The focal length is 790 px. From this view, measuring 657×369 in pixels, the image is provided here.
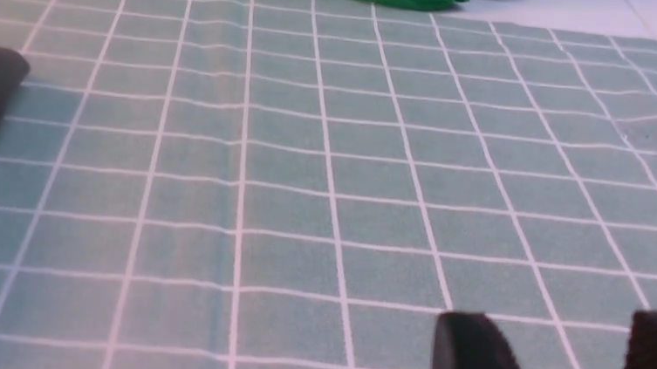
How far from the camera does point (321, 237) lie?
389 millimetres

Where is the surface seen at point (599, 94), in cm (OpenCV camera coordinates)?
(18.8, -6.3, 56.4)

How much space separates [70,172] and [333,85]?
0.619 ft

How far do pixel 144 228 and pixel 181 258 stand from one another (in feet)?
0.091

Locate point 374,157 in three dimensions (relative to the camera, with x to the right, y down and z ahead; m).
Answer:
(0.026, -0.016, 0.455)

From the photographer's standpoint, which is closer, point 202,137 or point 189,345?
point 189,345

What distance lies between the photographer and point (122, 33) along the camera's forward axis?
0.532m

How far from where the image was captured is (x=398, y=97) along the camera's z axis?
51.9 centimetres

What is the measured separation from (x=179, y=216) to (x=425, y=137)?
170mm

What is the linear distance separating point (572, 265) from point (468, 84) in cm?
18.4

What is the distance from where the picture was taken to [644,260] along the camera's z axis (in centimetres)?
41.4

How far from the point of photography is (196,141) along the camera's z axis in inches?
17.32

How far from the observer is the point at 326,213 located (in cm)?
40.6

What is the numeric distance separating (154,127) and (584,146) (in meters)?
0.263

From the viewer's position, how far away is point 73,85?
46.7 cm

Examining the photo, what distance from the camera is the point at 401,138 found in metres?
0.478

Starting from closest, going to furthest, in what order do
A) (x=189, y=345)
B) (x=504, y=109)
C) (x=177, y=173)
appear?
1. (x=189, y=345)
2. (x=177, y=173)
3. (x=504, y=109)

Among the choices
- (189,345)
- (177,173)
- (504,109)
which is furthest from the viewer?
(504,109)

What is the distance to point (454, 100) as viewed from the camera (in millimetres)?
526

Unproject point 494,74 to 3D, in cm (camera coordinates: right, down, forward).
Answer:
(11.7, -7.8, 56.8)

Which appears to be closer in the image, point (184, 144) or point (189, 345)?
point (189, 345)

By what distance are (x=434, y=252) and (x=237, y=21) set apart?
26.6 centimetres

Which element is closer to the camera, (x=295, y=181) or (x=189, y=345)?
(x=189, y=345)
